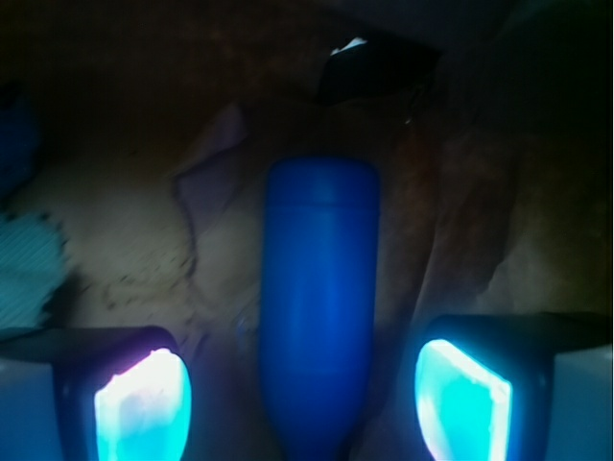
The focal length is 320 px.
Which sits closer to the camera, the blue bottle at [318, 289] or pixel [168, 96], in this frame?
The closer one is the blue bottle at [318, 289].
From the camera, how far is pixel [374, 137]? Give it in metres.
Looks like 0.135 metres.
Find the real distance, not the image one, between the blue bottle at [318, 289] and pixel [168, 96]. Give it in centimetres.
Somewhere around 9.5 centimetres.
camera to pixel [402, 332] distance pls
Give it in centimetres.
It's 12.8 centimetres away.
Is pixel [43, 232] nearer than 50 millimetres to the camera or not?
No.
